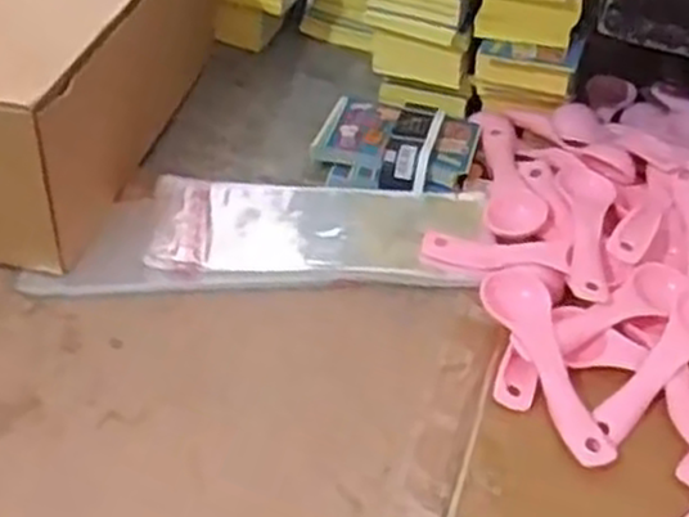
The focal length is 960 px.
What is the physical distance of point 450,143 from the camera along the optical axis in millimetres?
593

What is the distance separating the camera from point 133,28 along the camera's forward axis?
0.534m

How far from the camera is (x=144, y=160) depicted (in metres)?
0.593

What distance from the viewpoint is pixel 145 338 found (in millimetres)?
486

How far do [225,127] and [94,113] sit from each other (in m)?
0.120

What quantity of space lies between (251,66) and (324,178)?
0.138 meters

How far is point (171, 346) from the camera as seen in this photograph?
1.586ft

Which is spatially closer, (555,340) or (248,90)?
(555,340)

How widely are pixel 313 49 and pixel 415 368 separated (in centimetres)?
32.5

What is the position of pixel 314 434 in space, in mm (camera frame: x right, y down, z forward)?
(-14, 81, 446)

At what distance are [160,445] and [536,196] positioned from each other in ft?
0.863

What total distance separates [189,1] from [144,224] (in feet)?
0.583

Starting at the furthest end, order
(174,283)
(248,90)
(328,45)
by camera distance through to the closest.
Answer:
(328,45), (248,90), (174,283)

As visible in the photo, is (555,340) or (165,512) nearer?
(165,512)

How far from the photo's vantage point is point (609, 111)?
0.657 meters

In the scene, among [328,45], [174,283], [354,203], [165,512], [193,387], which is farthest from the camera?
[328,45]

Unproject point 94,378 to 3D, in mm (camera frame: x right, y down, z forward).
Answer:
(-118, 57, 462)

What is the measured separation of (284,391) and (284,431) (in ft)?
0.080

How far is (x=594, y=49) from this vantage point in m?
0.718

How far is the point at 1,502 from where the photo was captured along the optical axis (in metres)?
0.414

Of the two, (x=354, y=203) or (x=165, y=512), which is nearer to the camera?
(x=165, y=512)

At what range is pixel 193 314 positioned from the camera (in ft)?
1.649

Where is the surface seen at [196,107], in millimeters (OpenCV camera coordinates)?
(-98, -100, 638)
